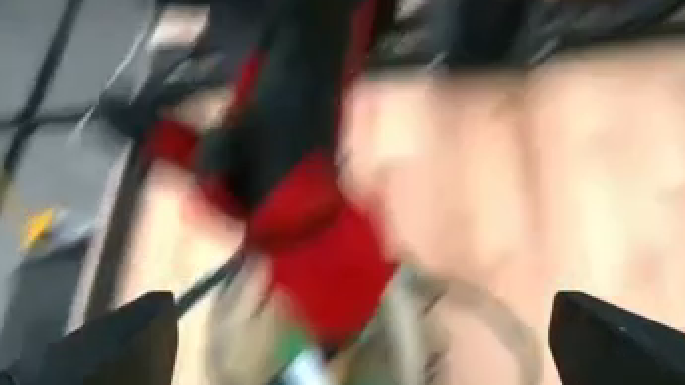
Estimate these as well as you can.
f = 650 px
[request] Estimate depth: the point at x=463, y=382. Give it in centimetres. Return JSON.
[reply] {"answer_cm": 50}
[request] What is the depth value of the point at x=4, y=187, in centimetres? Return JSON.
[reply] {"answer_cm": 190}
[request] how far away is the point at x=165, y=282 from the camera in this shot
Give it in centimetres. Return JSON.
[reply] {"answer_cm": 60}
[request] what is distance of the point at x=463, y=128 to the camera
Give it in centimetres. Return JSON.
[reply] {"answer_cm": 63}
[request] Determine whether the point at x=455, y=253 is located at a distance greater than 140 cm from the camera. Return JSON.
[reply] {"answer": false}
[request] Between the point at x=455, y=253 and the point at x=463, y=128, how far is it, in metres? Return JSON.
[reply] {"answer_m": 0.14}
